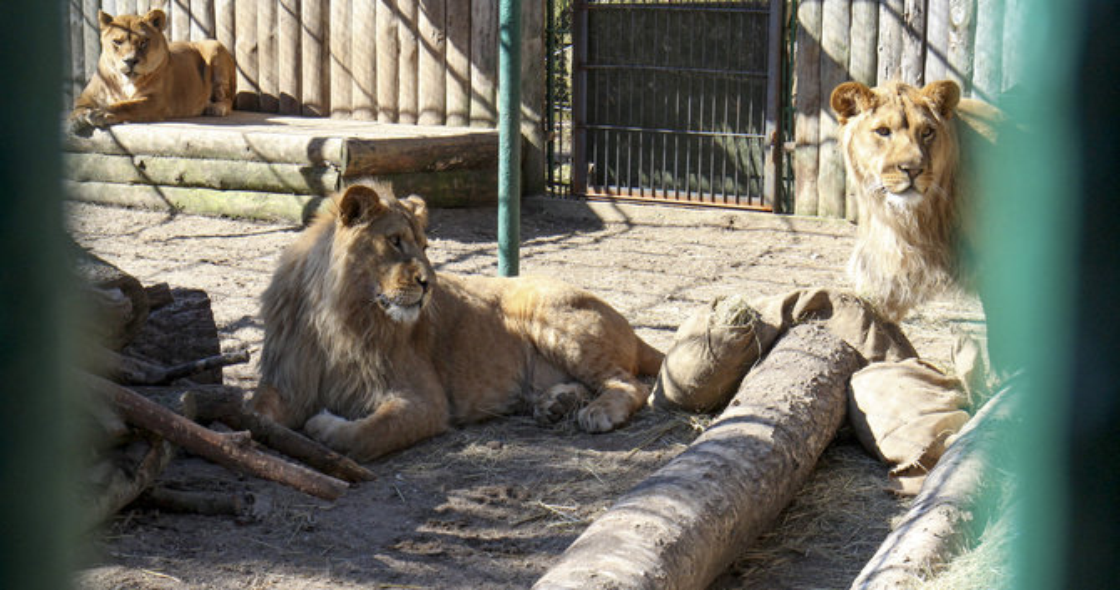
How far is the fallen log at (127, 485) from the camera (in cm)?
407.0
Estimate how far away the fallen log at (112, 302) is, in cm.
462.1
